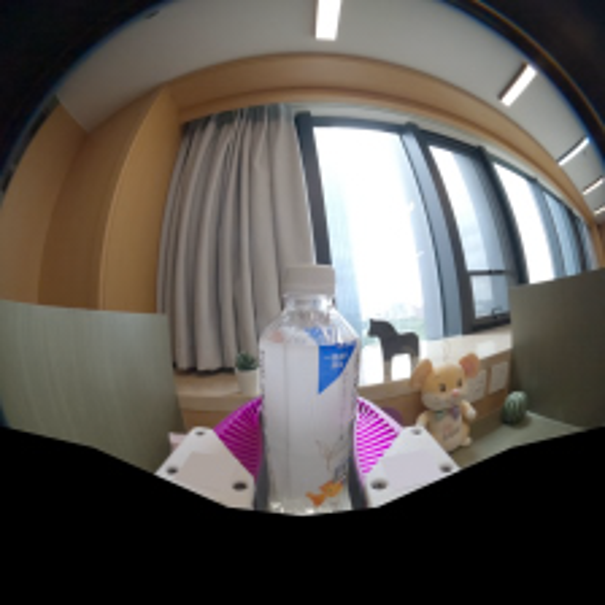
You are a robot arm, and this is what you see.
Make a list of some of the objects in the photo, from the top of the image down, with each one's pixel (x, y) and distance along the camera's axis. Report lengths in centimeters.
1. gray curtain: [236, 209]; 85.9 cm
2. black horse figurine: [392, 341]; 58.1 cm
3. potted succulent plant: [247, 365]; 51.8 cm
4. plush mouse toy: [446, 417]; 41.3 cm

